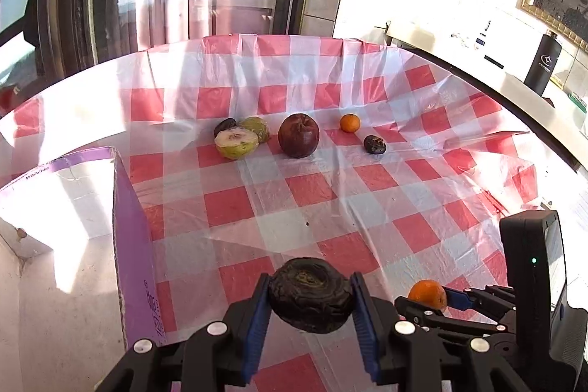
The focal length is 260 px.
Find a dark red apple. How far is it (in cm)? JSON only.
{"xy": [298, 131], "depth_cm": 34.9}
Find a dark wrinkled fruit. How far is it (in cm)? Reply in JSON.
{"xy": [309, 293], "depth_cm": 10.1}
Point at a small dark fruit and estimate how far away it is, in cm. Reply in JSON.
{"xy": [229, 123], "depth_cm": 37.3}
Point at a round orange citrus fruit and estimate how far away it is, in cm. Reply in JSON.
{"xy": [427, 292], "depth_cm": 21.2}
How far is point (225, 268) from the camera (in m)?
0.25
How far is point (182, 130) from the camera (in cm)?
36.2
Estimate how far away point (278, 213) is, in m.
0.31
